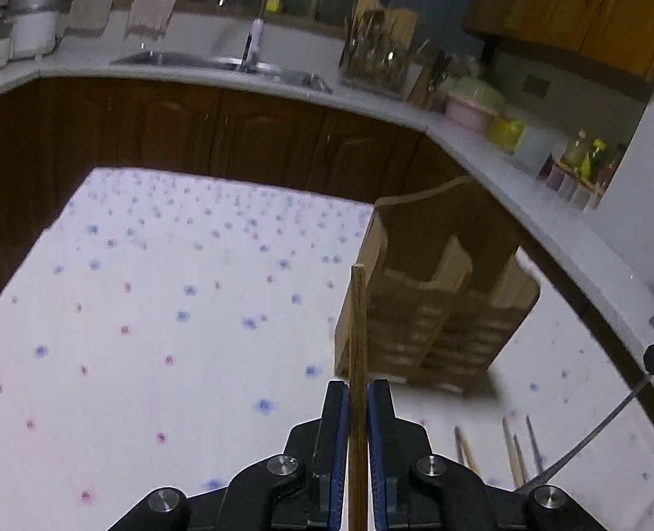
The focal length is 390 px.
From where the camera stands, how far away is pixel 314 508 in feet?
0.215

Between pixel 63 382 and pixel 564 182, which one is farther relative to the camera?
pixel 564 182

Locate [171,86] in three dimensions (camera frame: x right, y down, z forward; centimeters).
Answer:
(-51.5, -59.3, 110.3)

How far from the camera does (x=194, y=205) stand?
515mm

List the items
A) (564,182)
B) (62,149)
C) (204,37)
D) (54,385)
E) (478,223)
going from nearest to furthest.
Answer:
(54,385) < (478,223) < (564,182) < (62,149) < (204,37)

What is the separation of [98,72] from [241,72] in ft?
1.841

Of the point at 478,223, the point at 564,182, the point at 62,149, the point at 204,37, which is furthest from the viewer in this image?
the point at 204,37

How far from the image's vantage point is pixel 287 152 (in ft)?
4.291

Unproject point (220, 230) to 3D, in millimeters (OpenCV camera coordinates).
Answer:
(-137, -46, 482)

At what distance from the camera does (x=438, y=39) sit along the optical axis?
67.92 inches

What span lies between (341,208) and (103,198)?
36.8cm

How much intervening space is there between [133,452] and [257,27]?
5.289 ft

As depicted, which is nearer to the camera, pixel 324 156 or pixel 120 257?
pixel 120 257

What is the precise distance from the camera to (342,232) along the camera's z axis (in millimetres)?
560

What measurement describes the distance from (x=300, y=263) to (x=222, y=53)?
4.874ft

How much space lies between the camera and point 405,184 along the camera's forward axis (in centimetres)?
142.3

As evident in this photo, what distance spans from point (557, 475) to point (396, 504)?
1.122ft

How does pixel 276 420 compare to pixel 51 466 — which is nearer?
pixel 51 466

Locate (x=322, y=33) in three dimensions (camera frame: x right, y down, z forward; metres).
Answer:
(-0.038, -1.049, 1.523)

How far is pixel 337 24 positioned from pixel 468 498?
2.002 meters

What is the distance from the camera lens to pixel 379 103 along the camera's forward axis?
1422 millimetres

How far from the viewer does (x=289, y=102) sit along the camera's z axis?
47.44 inches

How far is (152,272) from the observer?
382mm
